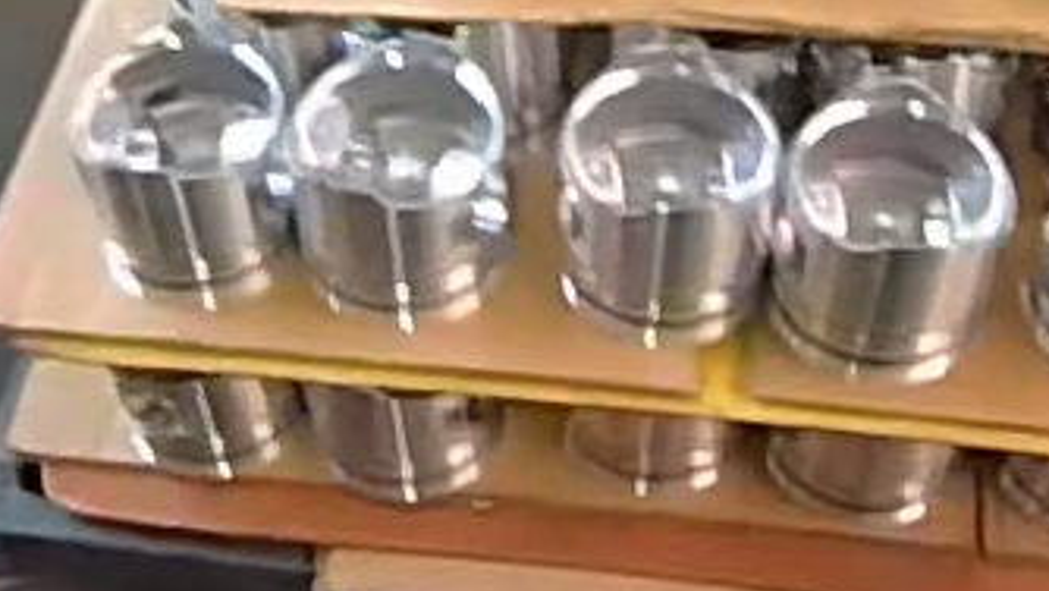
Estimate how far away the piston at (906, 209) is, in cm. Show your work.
Edge pixels: (891, 74), (891, 380)
Physical size ≈ 12.7 cm
Size in pixels = 380 - 74 = 306 px
Focal length ≈ 1750 px
Depth = focal length · physical size / size in pixels = 1750 · 12.7 / 306 = 72.6 cm
